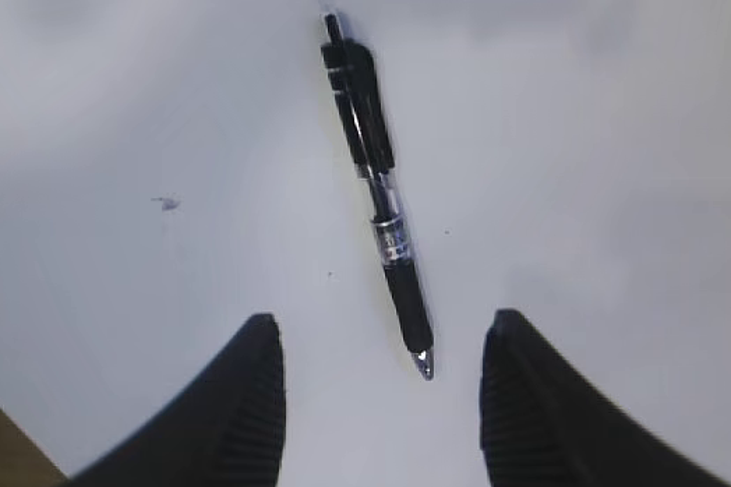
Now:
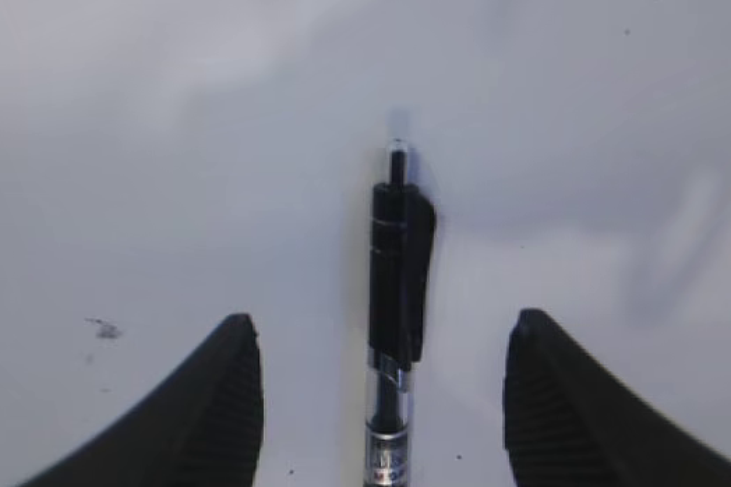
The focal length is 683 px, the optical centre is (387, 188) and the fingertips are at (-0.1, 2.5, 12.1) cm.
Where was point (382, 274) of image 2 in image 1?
[346, 109]
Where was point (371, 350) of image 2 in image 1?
[357, 166]
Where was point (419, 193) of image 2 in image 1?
[354, 42]
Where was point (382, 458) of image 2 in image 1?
[388, 240]
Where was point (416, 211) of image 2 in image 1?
[356, 55]
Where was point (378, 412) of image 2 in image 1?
[376, 208]
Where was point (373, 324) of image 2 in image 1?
[352, 148]
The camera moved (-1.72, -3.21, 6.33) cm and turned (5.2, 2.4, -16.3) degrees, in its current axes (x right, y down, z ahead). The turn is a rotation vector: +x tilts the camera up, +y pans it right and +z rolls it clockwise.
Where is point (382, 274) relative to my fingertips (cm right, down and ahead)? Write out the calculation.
Same point in image 1: (346, 109)
Lens distortion: small
Corrected for the turn = (346, 109) rotated by (-5.2, -2.4, 16.3) degrees = (333, 158)
Parallax in y = 158 - 274 = -116 px
Pixels from centre = 158 - 188 = -30 px
Depth = (focal length * move down - pixels from centre * move ahead) / parallax = (683 * (-3.21) - (-30) * 6.33) / (-116) = (-2192.43 - (-189.9)) / (-116) = -2002.53 / (-116) = 17.3 cm
Right of the camera = (x - centre x) * depth / focal length = (382 - 387) * 17.3 / 683 = -0.1 cm
Down from the camera = (y - centre y) * depth / focal length = (274 - 188) * 17.3 / 683 = 2.2 cm
Offset = (right, down, depth) - fingertips = (-0.1, 2.2, 17.3) - (-0.1, 2.5, 12.1) = (0.0, -0.3, 5.2) cm
Between the fingers? no
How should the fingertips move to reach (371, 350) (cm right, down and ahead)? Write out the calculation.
Same point in image 1: (357, 166)
Lens distortion: small
Corrected for the turn = (357, 166) rotated by (-5.2, -2.4, 16.3) degrees = (327, 216)
Parallax in y = 216 - 350 = -134 px
Pixels from centre = 216 - 188 = 28 px
Depth = (focal length * move down - pixels from centre * move ahead) / parallax = (683 * (-3.21) - 28 * 6.33) / (-134) = (-2192.43 - 177.24) / (-134) = -2369.67 / (-134) = 17.7 cm
Right of the camera = (x - centre x) * depth / focal length = (371 - 387) * 17.7 / 683 = -0.4 cm
Down from the camera = (y - centre y) * depth / focal length = (350 - 188) * 17.7 / 683 = 4.2 cm
Offset = (right, down, depth) - fingertips = (-0.4, 4.2, 17.7) - (-0.1, 2.5, 12.1) = (-0.3, 1.7, 5.6) cm
Between the fingers? no
